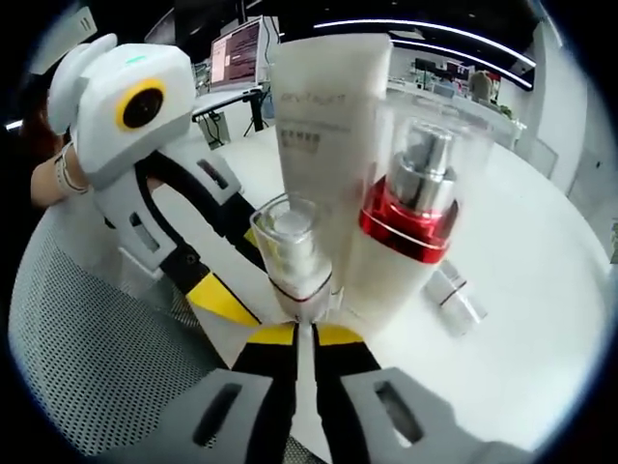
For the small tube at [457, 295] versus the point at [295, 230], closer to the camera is the point at [295, 230].
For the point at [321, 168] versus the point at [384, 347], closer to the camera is the point at [321, 168].
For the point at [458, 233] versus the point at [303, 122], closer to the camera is the point at [303, 122].
